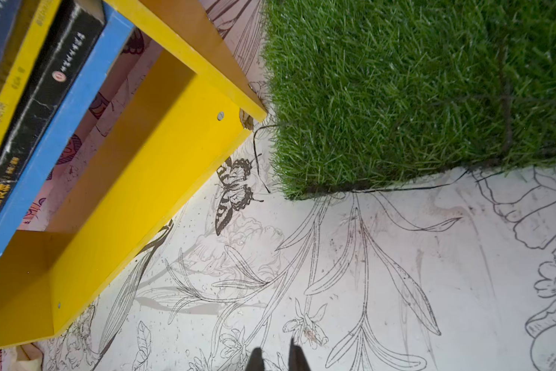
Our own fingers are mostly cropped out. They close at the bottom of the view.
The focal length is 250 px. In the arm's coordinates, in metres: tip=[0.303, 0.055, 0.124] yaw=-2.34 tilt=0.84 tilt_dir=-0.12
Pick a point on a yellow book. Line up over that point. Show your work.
Yellow book: at (36, 14)
Going straight down, the gripper lands at: (356, 312)
Offset right in the image ~ -0.105 m
Offset up in the image ~ 0.152 m
Image right, in the arm's axes = (cos(yaw), sin(yaw)) = (cos(-2.34), sin(-2.34)) = (-0.696, -0.718)
Image up, in the arm's axes = (-sin(yaw), cos(yaw)) = (0.718, -0.696)
Move = offset right * image right + offset up * image up = -0.105 * (-0.696, -0.718) + 0.152 * (0.718, -0.696) = (0.182, -0.030) m
Goal = tip + move = (0.303, 0.055) + (0.182, -0.030) = (0.485, 0.025) m
Distance to move = sqrt(0.182**2 + (-0.030)**2) = 0.184 m
Lined up before moving (within 0.02 m)? 0.184 >= 0.02, so no
